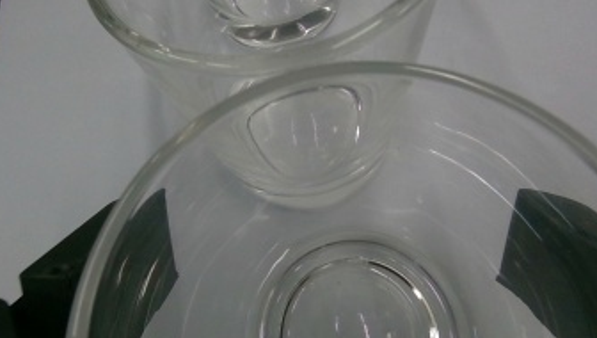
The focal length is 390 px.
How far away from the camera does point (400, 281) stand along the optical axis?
12.5 cm

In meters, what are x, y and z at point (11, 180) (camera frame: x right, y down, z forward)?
(-0.121, 0.005, 0.164)

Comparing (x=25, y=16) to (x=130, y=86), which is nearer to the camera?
(x=130, y=86)

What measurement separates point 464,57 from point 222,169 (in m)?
0.109

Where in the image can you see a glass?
(358, 280)

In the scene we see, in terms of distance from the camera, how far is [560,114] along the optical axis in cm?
14.3

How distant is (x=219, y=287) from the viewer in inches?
4.74

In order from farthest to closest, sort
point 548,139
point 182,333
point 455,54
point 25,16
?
point 25,16
point 455,54
point 548,139
point 182,333

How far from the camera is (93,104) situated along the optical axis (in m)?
0.176

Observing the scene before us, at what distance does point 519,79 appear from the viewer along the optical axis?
152mm

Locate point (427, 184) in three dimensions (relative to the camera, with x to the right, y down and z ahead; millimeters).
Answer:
(45, 5, 135)

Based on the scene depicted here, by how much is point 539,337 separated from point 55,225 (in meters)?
0.168

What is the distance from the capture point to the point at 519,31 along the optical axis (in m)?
0.161

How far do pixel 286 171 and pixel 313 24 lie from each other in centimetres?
7.3

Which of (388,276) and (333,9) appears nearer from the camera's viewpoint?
(388,276)

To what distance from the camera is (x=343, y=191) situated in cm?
14.2

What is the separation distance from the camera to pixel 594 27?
0.515 ft

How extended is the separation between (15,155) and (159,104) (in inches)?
2.60
